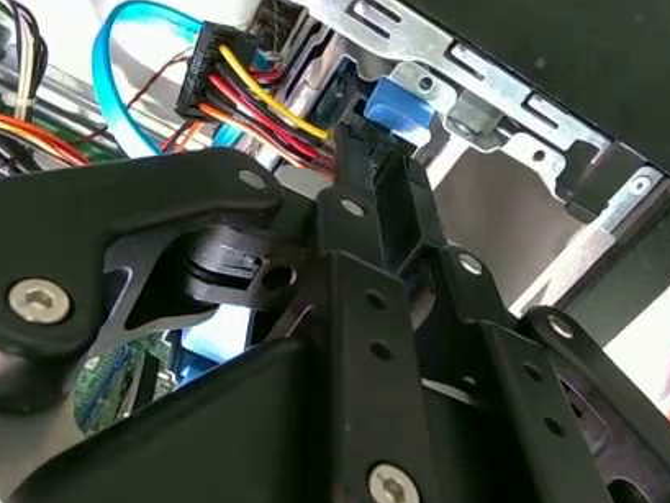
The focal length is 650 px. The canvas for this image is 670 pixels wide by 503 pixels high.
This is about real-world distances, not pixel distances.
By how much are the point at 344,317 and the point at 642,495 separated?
2.15 inches

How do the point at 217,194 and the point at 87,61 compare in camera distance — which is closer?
the point at 217,194

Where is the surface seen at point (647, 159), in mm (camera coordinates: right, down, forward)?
(72, -21, 149)

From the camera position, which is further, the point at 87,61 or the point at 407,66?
the point at 87,61

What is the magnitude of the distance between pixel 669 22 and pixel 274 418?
11.5 cm

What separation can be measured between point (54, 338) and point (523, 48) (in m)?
0.11

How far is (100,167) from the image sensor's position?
0.10m

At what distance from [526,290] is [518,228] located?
0.04m

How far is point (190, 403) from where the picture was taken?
73 millimetres

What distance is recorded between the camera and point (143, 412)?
7.1 centimetres

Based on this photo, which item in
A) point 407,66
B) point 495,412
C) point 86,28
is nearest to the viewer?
point 495,412

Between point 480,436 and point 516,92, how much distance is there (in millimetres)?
83

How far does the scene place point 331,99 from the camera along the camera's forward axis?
168 millimetres

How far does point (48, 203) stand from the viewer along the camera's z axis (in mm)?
84

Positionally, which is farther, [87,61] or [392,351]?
[87,61]

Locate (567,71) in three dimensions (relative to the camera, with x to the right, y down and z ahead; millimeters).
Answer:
(49, -38, 136)

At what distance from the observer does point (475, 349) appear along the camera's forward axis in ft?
0.34

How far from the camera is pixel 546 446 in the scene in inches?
3.26

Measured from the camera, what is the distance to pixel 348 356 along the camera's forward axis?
0.267 feet

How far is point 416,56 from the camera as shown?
138mm

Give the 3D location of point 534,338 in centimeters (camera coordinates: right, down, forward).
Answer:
(3.6, 1.6, 11.9)

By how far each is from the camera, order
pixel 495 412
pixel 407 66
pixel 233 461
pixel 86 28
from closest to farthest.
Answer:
pixel 233 461
pixel 495 412
pixel 407 66
pixel 86 28
